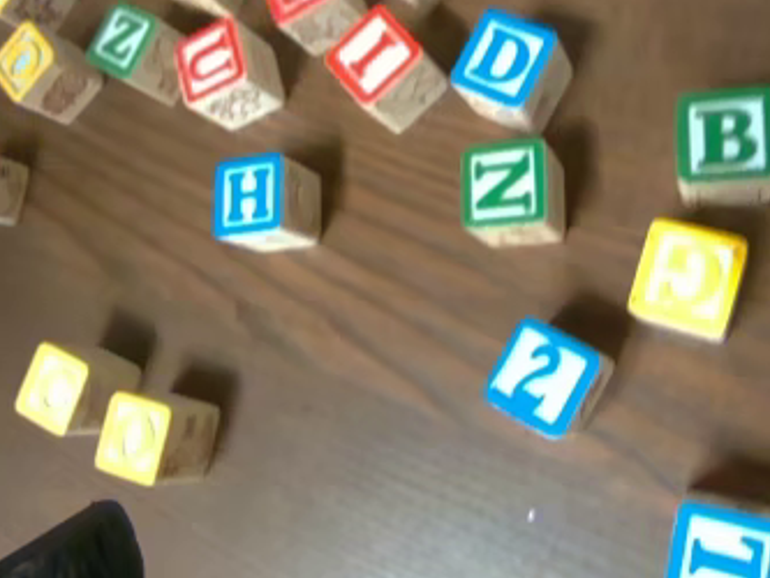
If the robot picked up the yellow block at (21, 61), which horizontal direction would it need to carry it to reach the yellow cube at (690, 269)?

right

Can you tell whether the yellow block at (21, 61) is farther from the camera or closer to it than the yellow cube at (690, 269)?

farther

